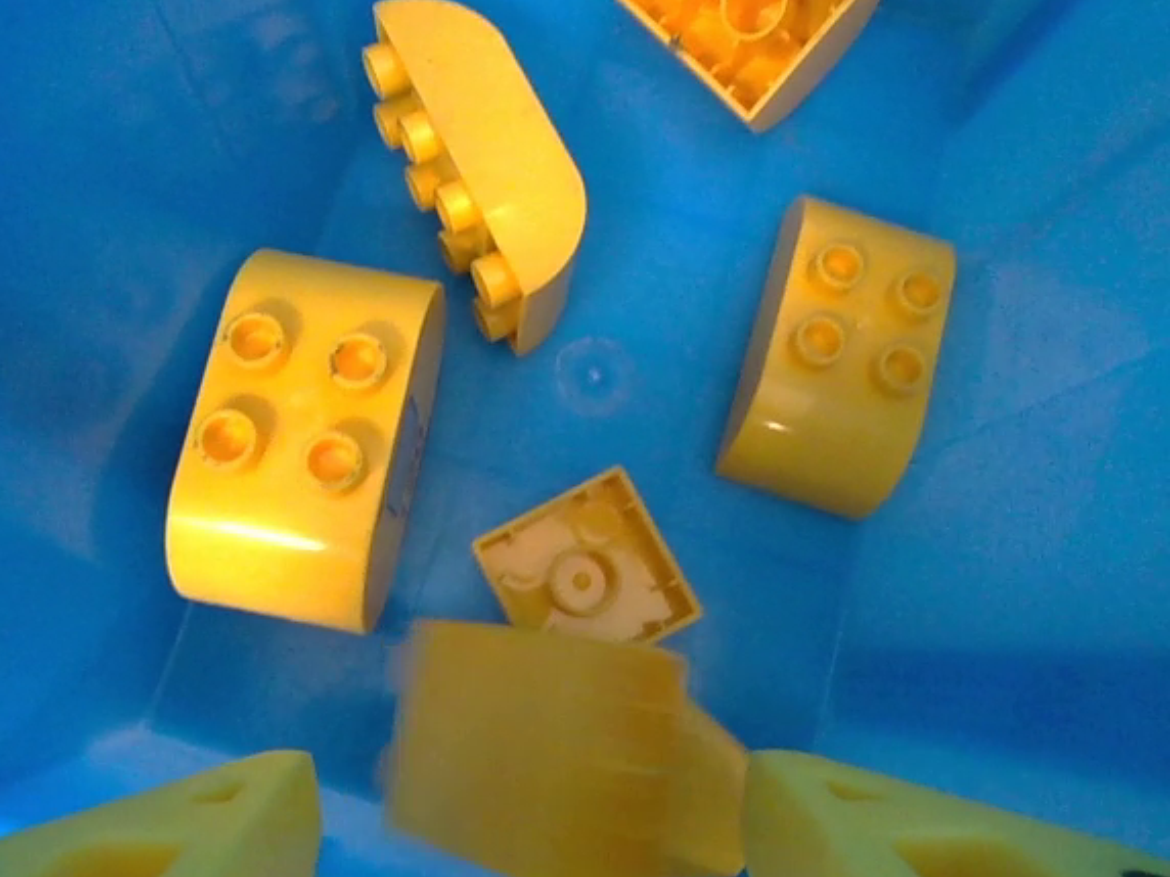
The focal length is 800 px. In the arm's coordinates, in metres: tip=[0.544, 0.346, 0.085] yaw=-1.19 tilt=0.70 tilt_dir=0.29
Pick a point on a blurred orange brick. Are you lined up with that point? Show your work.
Blurred orange brick: at (555, 761)
Spot straight below the gripper: (527, 785)
Error right in the picture ≈ 0.003 m
Error up in the picture ≈ 0.002 m
Picture right, in the arm's axes = (cos(yaw), sin(yaw)) = (cos(-1.19), sin(-1.19)) = (0.372, -0.928)
Picture up, in the arm's axes = (-sin(yaw), cos(yaw)) = (0.928, 0.372)
Move = error right × picture right + error up × picture up = 0.003 × (0.372, -0.928) + 0.002 × (0.928, 0.372) = (0.003, -0.002) m
Goal = tip + move = (0.544, 0.346) + (0.003, -0.002) = (0.547, 0.344) m
Length of the move = √(0.003² + (-0.002)²) = 0.004 m
Lined up (within 0.02 m)? 0.004 < 0.02, so yes
